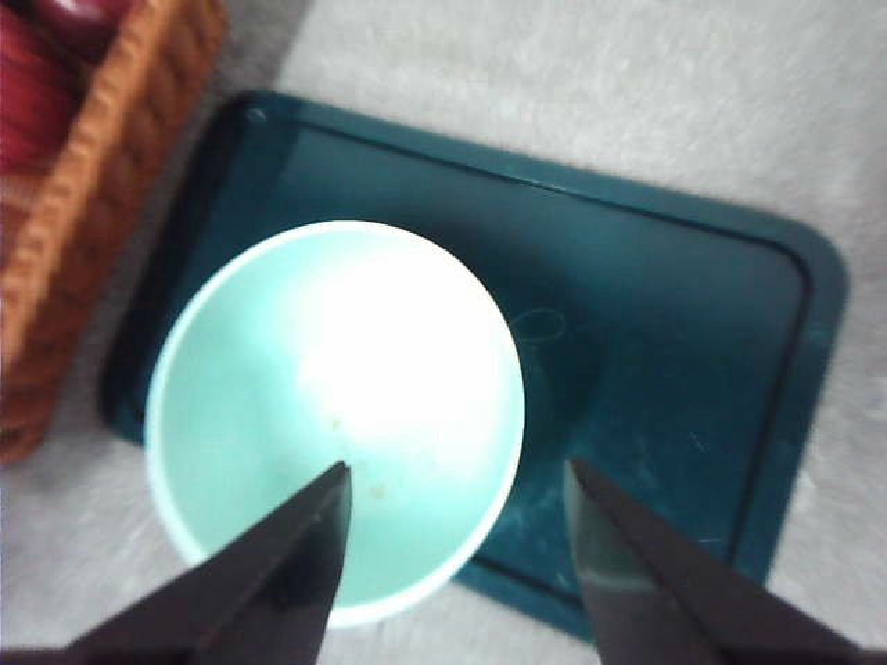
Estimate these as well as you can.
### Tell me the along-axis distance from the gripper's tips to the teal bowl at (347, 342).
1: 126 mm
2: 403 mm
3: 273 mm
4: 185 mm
1

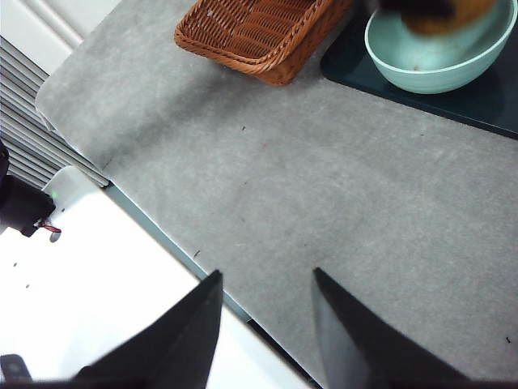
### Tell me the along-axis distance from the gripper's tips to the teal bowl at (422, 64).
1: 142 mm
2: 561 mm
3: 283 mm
3

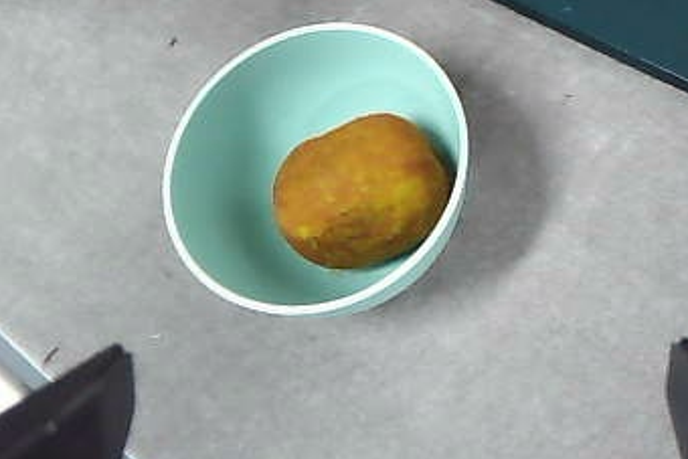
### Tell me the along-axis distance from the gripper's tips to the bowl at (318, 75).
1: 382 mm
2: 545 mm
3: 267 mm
3

